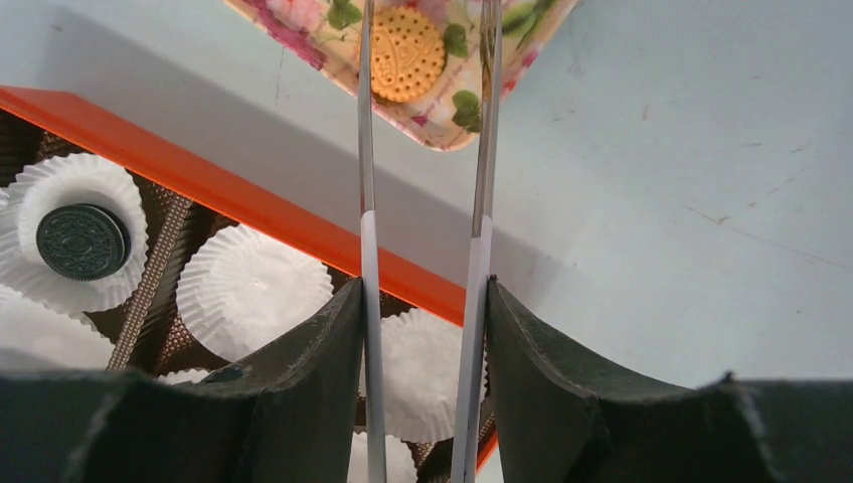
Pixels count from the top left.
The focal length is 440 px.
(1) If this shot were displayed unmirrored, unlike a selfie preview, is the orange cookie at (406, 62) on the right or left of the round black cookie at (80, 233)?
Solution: Right
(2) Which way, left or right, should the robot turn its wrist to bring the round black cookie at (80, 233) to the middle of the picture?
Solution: Left
